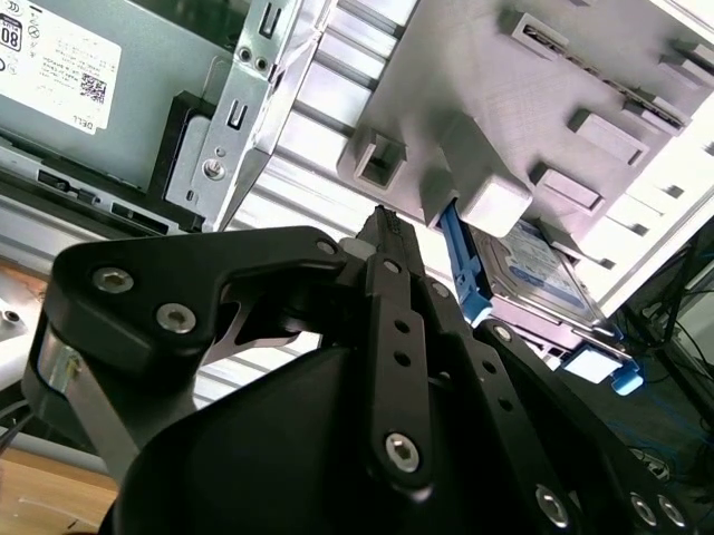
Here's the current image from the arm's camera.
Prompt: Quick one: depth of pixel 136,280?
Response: Roughly 77mm

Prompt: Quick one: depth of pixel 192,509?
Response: Roughly 51mm

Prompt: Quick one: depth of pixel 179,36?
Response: Roughly 174mm

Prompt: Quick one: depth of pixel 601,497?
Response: Roughly 79mm

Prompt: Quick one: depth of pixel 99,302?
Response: Roughly 69mm

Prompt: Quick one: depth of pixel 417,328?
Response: Roughly 96mm

